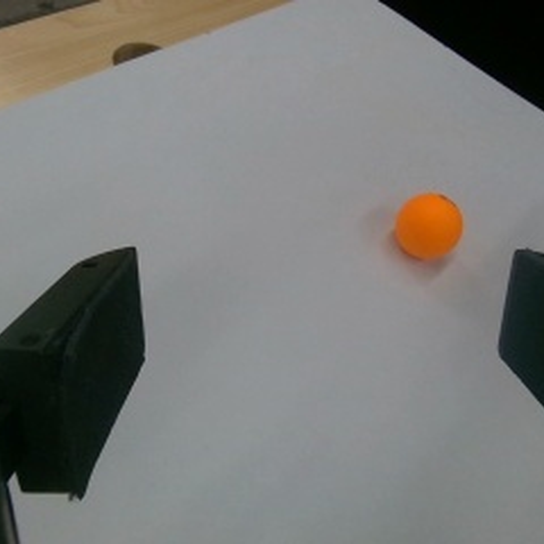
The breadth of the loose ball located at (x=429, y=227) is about 40 millimetres.
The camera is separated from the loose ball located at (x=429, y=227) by 291 millimetres.
